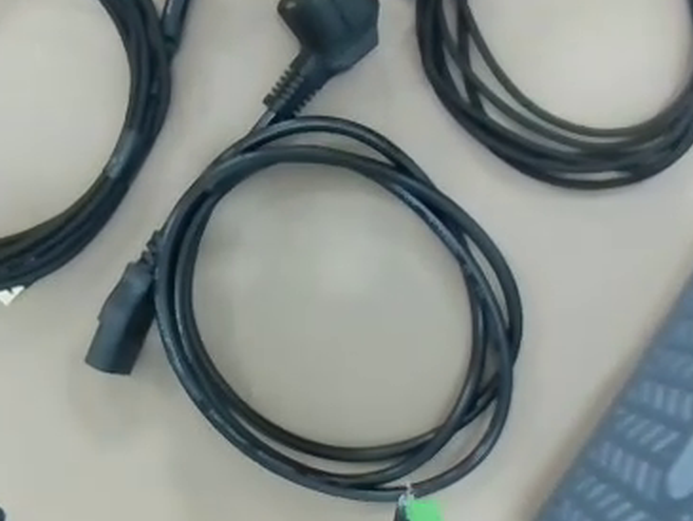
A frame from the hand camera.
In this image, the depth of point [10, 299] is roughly 27.5 centimetres.
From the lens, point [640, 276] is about 30.7 centimetres away.
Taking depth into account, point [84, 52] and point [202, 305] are 12.4 centimetres apart.
